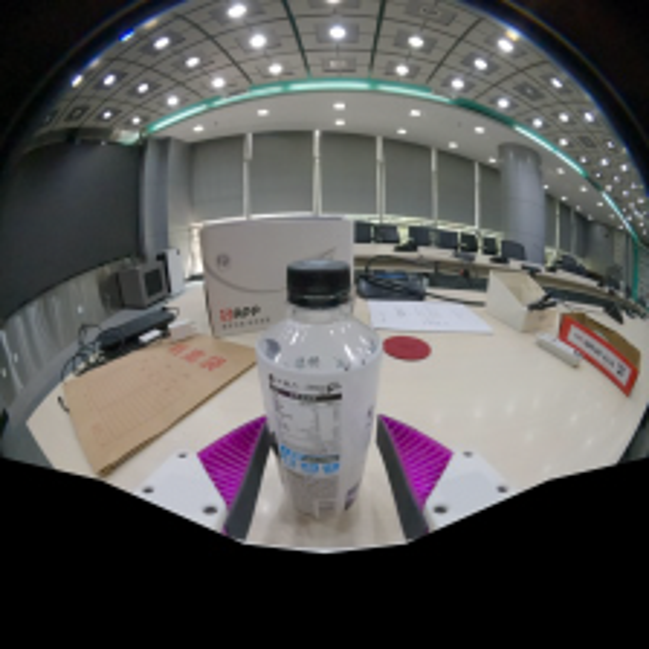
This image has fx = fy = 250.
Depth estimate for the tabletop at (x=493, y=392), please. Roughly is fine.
About 30 cm.

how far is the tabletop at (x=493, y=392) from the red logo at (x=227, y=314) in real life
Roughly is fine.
About 49 cm.

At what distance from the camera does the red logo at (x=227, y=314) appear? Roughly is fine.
About 47 cm.

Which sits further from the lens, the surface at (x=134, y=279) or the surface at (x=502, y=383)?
The surface at (x=134, y=279).

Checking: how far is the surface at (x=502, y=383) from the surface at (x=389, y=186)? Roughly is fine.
About 559 cm.

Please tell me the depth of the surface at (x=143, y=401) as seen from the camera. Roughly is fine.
About 27 cm.

